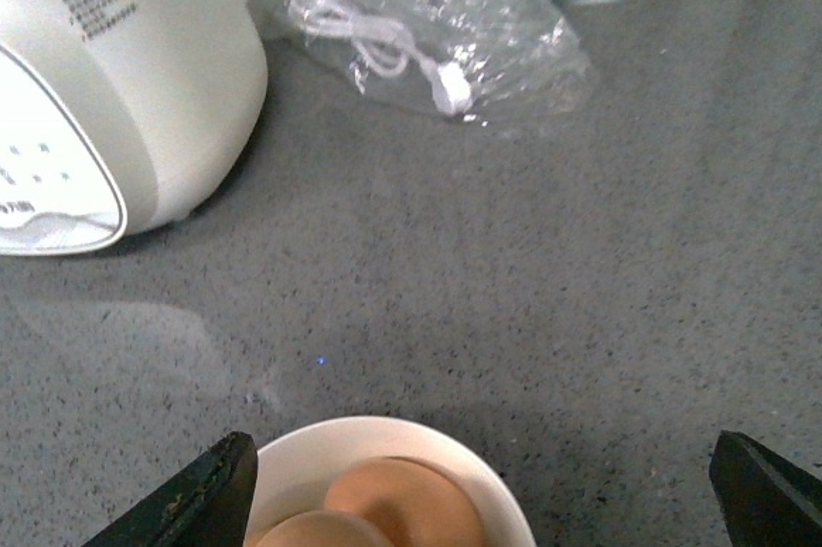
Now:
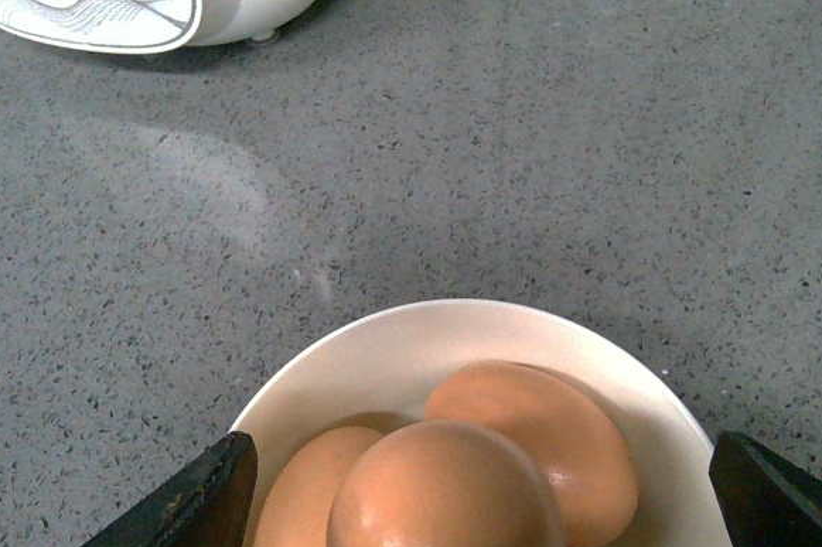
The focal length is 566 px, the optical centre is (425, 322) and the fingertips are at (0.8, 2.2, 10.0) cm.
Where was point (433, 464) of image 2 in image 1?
[302, 541]
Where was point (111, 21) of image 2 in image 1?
[54, 233]
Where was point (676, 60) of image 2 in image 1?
[505, 190]
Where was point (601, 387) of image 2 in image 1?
[452, 468]
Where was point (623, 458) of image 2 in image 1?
[466, 517]
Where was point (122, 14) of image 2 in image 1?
[63, 227]
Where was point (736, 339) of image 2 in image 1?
[563, 405]
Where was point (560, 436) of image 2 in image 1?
[416, 509]
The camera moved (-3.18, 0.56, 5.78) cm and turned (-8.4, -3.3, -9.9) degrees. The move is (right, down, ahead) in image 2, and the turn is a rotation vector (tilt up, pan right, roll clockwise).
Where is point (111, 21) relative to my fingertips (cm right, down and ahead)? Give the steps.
In image 1: (54, 233)
Lens distortion: small
With the camera's turn undone = (54, 233) rotated by (8.4, 3.3, 9.9) degrees = (112, 89)
Disparity in y = 89 − 21 = 68 px
Pixels from centre = 89 − 322 = -233 px
Depth = (focal length × move down − pixels from centre × move ahead) ÷ disparity = (566 × 0.56 − (-233) × 5.78) ÷ 68 = (316.96 − (-1346.74)) ÷ 68 = 1663.7 ÷ 68 = 24.5 cm
Right of the camera ≈ -13.8 cm
Down from the camera ≈ -13.2 cm
Offset = (right, down, depth) − fingertips = (-13.8, -13.2, 24.5) − (0.8, 2.2, 10.0) = (-14.6, -15.4, 14.5) cm
Would the fingertips close on that exact spot? no
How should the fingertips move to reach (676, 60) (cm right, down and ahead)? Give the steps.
In image 1: (505, 190)
Lens distortion: small
With the camera's turn undone = (505, 190) rotated by (8.4, 3.3, 9.9) degrees = (573, 117)
Disparity in x = 573 − 676 = -103 px
Pixels from centre = 573 − 425 = 148 px
Depth = (focal length × move right − pixels from centre × move ahead) ÷ disparity = (566 × (-3.18) − 148 × 5.78) ÷ (-103) = (-1799.88 − 855.44) ÷ (-103) = -2655.32 ÷ (-103) = 25.8 cm
Right of the camera ≈ 11.6 cm
Down from the camera ≈ -12.1 cm
Offset = (right, down, depth) − fingertips = (11.6, -12.1, 25.8) − (0.8, 2.2, 10.0) = (10.8, -14.3, 15.8) cm
Would the fingertips close on that exact spot? no
